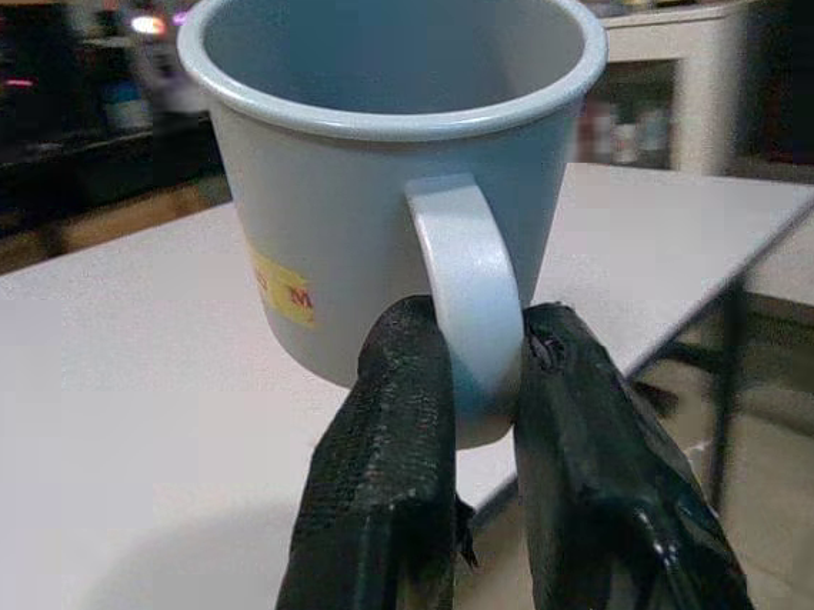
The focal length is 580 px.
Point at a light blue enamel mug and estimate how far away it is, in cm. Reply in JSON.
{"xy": [396, 95], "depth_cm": 15.5}
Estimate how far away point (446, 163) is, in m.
0.09
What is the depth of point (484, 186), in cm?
9.8
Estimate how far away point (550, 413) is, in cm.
6.8
